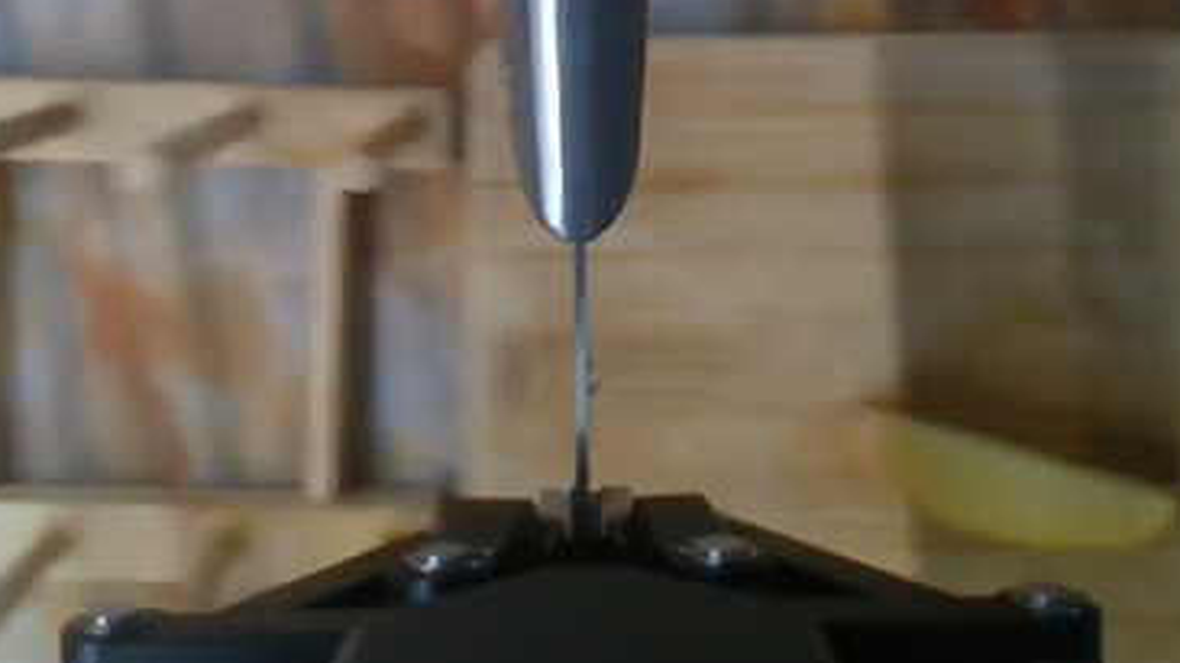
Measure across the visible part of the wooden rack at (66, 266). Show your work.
True size ≈ 12.7 cm
Endpoints: (66, 82), (66, 577)
Size in pixels = 577 − 82 = 495 px
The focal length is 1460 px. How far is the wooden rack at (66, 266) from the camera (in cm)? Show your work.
Distance from the camera = focal length × true size ÷ size in pixels = 1460 × 12.7 ÷ 495 = 37.5 cm
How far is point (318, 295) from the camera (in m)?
0.38
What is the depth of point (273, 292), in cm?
37.5
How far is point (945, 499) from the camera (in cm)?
36.8
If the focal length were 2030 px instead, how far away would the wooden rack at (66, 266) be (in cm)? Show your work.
Distance from the camera = focal length × true size ÷ size in pixels = 2030 × 12.7 ÷ 495 = 52.1 cm
